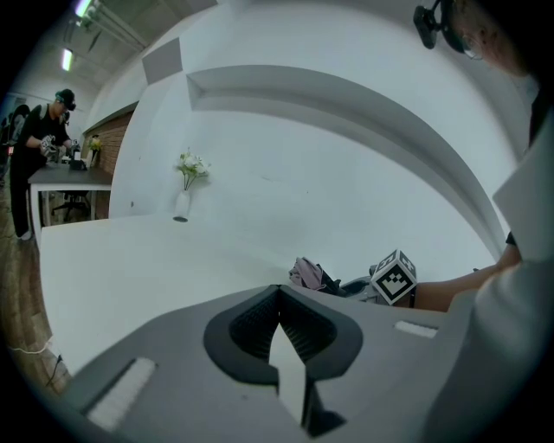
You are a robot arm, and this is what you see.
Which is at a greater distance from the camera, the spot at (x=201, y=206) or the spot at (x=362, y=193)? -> the spot at (x=201, y=206)
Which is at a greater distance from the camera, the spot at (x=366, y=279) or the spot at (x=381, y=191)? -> the spot at (x=381, y=191)
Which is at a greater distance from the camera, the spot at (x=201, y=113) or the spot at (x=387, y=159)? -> the spot at (x=201, y=113)
